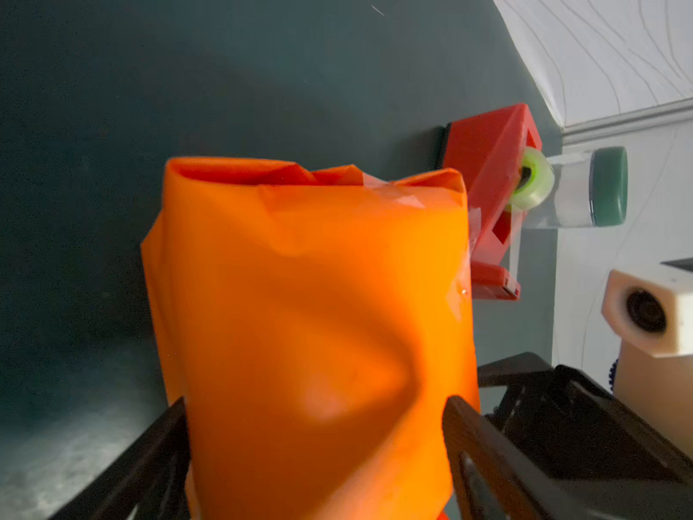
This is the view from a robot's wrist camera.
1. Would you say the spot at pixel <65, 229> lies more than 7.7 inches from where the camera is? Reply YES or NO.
NO
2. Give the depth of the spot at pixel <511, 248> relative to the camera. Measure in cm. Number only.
25.6
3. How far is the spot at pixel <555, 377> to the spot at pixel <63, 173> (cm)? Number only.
27.6
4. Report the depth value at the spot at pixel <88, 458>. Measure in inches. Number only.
4.1
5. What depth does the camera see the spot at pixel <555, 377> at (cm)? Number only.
20.2
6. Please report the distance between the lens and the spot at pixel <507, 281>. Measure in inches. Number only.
8.9
